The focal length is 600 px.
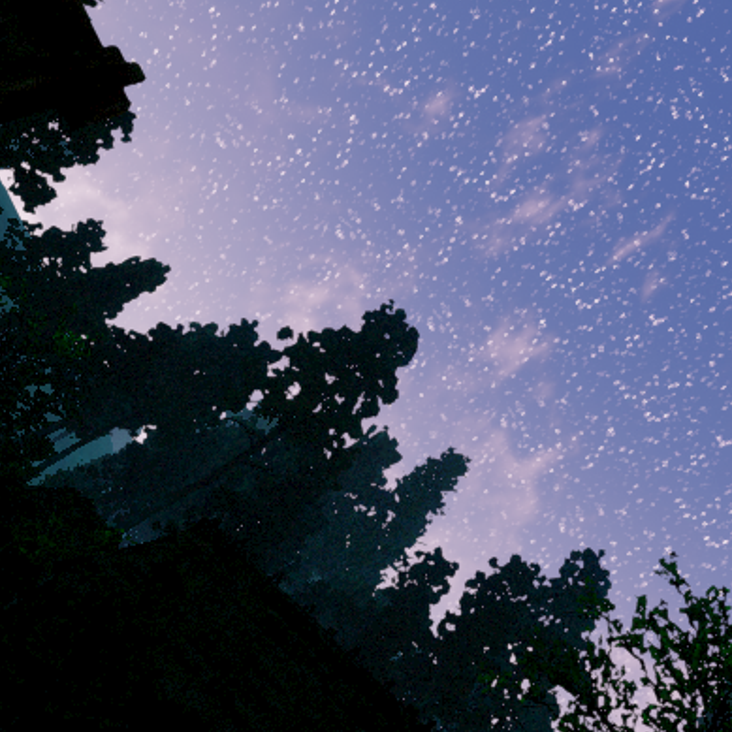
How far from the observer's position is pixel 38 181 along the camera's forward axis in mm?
70013

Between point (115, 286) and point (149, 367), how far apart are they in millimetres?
14091

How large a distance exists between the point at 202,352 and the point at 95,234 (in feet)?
57.5

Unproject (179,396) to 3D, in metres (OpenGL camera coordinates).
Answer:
(-23.32, -4.63, -82.30)

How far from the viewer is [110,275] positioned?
3217 inches

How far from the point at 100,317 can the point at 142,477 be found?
69.1 feet

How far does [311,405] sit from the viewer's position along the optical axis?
72553 mm

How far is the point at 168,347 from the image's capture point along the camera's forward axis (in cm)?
7684

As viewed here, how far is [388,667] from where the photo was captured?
71.7m

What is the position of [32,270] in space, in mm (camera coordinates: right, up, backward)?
(-34696, 9298, -72761)

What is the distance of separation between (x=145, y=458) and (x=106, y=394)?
10.5 m

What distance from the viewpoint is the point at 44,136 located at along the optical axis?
221 ft

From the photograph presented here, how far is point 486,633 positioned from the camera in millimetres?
71241

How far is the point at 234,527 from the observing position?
237ft

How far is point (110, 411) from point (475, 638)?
177 ft

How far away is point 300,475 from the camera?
77.3 meters

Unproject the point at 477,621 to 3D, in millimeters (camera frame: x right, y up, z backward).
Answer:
(13881, -32384, -70940)

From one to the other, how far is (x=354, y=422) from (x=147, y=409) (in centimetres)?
2617
